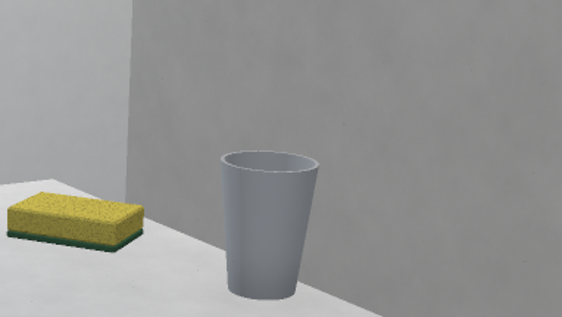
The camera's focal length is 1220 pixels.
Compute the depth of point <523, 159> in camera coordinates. 98.3 cm
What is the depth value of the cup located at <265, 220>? 96.2 cm
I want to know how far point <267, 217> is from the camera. 96.1 cm
